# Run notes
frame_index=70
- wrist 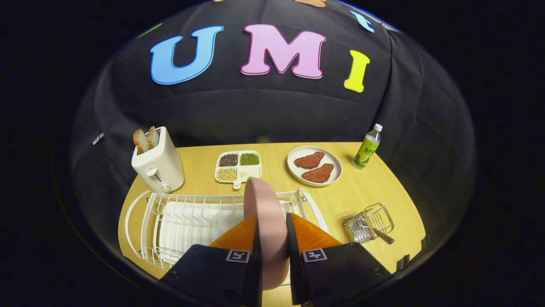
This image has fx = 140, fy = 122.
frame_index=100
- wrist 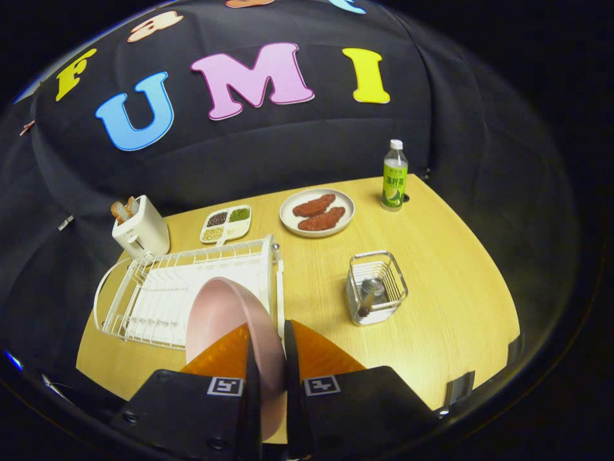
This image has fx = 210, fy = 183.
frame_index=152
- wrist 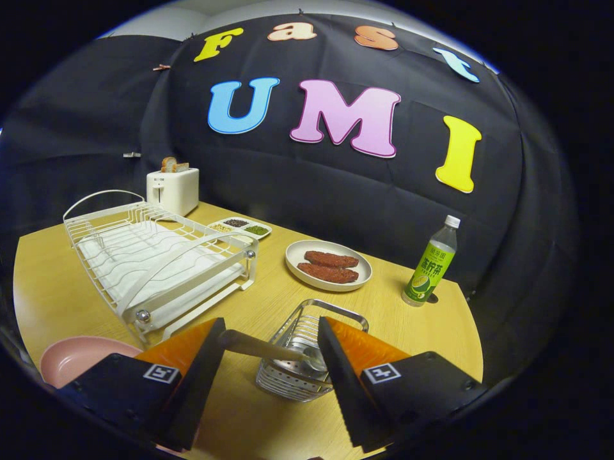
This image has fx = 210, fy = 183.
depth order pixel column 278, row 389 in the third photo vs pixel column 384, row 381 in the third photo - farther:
Pixel column 278, row 389 in the third photo.
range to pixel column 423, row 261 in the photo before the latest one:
39.9 centimeters.
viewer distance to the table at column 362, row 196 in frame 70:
38.4 centimeters.
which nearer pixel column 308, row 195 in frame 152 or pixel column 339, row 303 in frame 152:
Pixel column 339, row 303 in frame 152.
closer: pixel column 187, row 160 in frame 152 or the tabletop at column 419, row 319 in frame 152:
The tabletop at column 419, row 319 in frame 152.
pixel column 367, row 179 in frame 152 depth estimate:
60.5 centimeters.
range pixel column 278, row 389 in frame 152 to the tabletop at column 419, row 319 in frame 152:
30.6 centimeters.
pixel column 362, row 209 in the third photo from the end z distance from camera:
34.1 centimeters.
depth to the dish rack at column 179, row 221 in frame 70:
26.1 centimeters.
